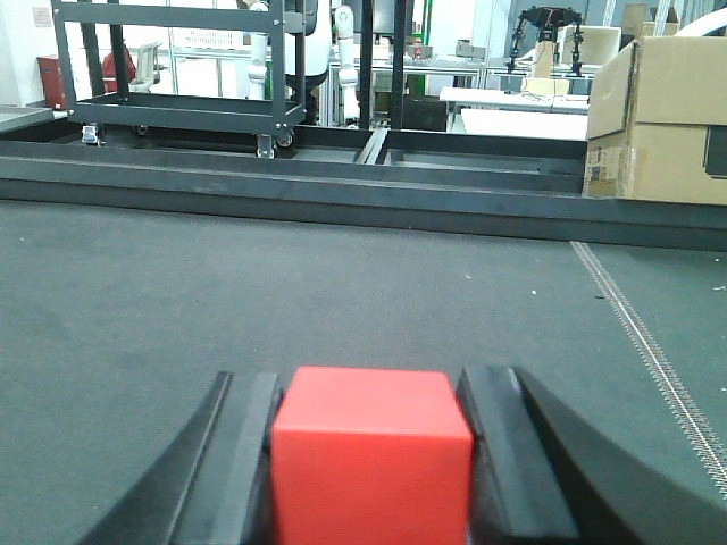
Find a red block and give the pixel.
[372, 470]
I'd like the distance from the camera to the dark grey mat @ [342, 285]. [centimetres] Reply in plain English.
Looks like 78.8 centimeters.
